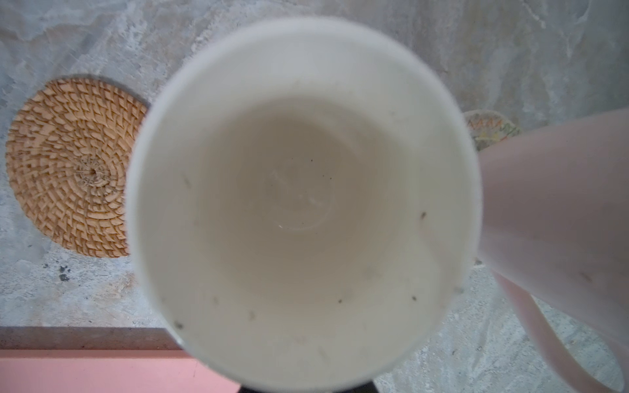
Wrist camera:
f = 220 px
<question>Find the depth of the pink mug @ <551, 221>.</question>
<answer>78 millimeters.</answer>
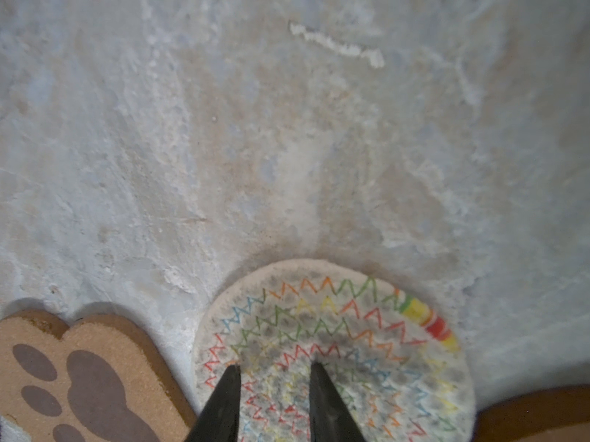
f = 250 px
<question>Find the depth of the spot at <267, 315>.</question>
<answer>91 millimeters.</answer>
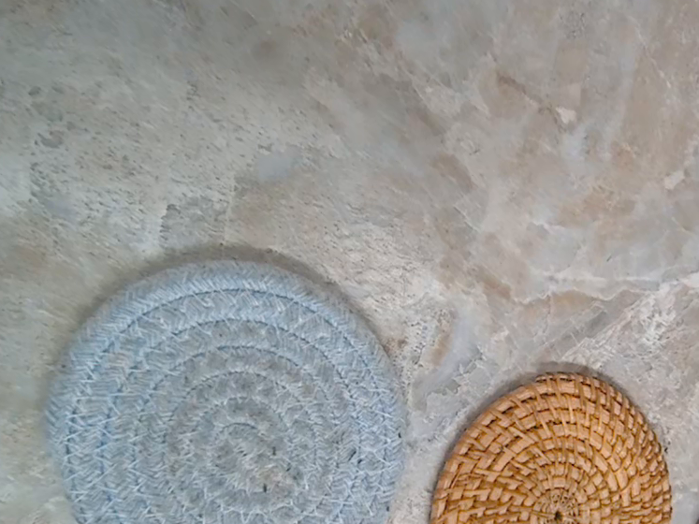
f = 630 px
<question>Find the depth of the table @ <473, 91>.</question>
<answer>229 millimeters.</answer>
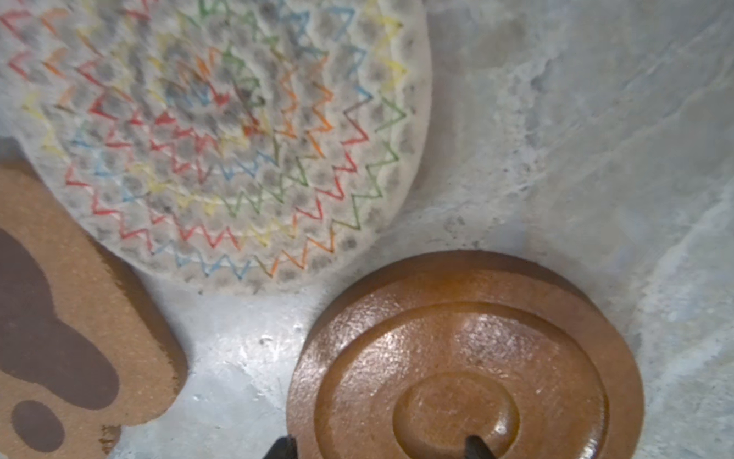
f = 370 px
<question>Find the depth of the spot at <477, 16>.</question>
<answer>87 millimeters.</answer>
